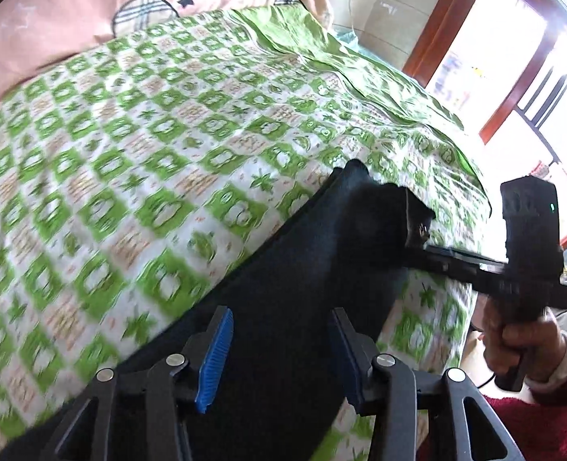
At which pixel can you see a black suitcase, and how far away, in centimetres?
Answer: I can't see the black suitcase here.
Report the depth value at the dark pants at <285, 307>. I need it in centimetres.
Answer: It's 16.4 centimetres away.
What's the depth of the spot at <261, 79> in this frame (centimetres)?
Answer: It's 33.6 centimetres away.
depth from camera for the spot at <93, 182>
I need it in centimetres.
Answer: Estimated at 18.5 centimetres.
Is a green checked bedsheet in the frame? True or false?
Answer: True.
